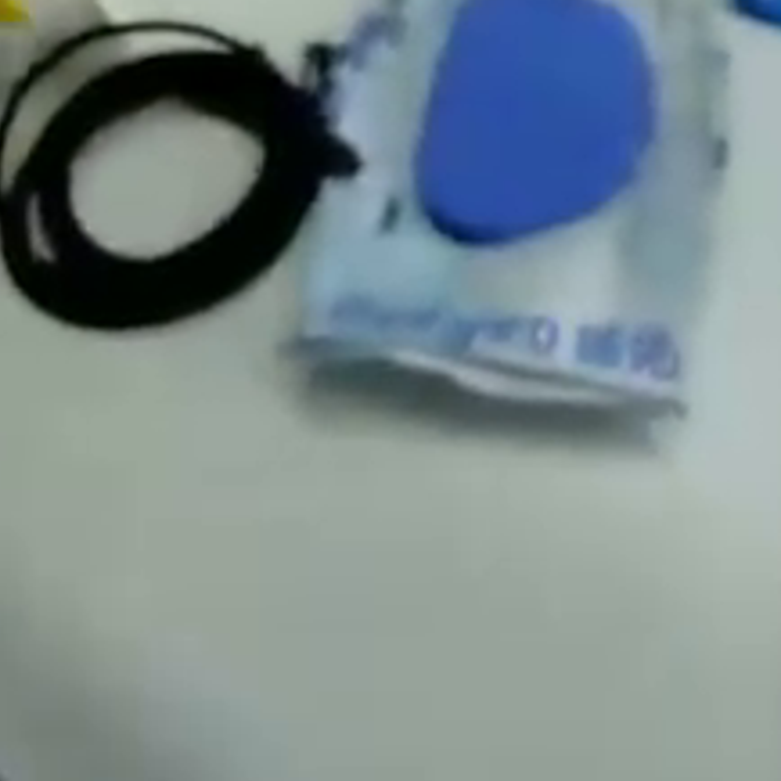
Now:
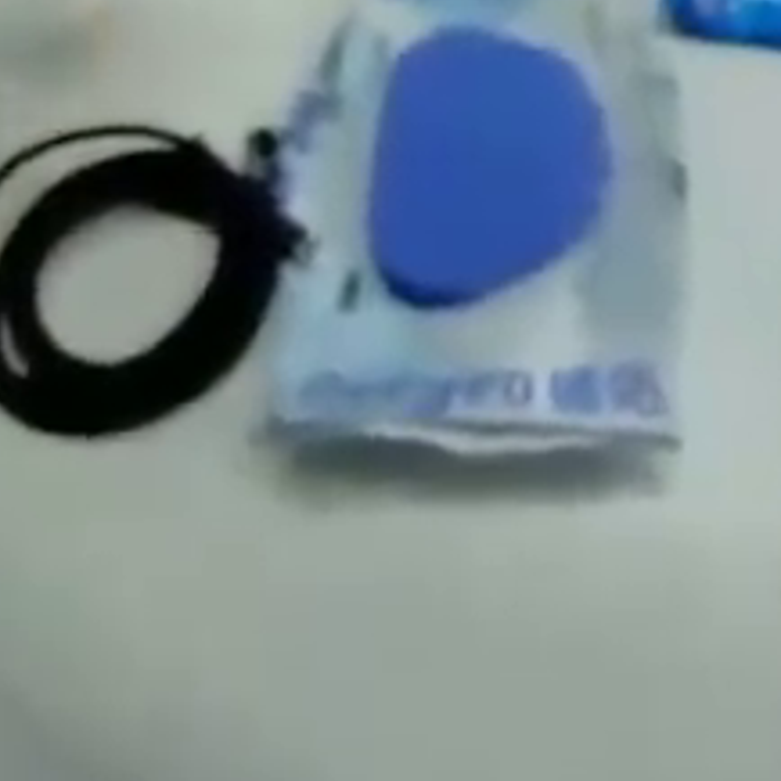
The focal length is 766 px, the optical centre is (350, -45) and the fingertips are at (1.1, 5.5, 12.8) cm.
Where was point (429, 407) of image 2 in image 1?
[455, 342]
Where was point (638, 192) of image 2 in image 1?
[681, 160]
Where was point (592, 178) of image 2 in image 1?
[637, 139]
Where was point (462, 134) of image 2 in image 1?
[520, 77]
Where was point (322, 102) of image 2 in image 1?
[384, 24]
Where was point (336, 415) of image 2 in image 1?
[362, 338]
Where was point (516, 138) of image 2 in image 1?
[571, 88]
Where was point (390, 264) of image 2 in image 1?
[432, 195]
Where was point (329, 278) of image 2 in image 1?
[370, 200]
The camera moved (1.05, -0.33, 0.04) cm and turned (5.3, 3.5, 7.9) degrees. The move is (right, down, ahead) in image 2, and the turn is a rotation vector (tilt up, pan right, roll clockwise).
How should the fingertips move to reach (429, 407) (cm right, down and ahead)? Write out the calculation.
Match in image 1: (455, 342)
Lens distortion: too large to triangulate
Depth by eye ~ 15.5 cm
Right of the camera ~ 1.9 cm
Down from the camera ~ 10.5 cm
Offset = (right, down, depth) - fingertips = (1.9, 10.5, 15.5) - (1.1, 5.5, 12.8) = (0.8, 5.0, 2.7) cm
Is that point where the fingertips would close? no
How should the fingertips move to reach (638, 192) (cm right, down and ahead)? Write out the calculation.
Match in image 1: (681, 160)
Lens distortion: too large to triangulate
Depth by eye ~ 20.5 cm
Right of the camera ~ 8.4 cm
Down from the camera ~ 6.9 cm
Offset = (right, down, depth) - fingertips = (8.4, 6.9, 20.5) - (1.1, 5.5, 12.8) = (7.3, 1.4, 7.7) cm
Is that point where the fingertips would close? no
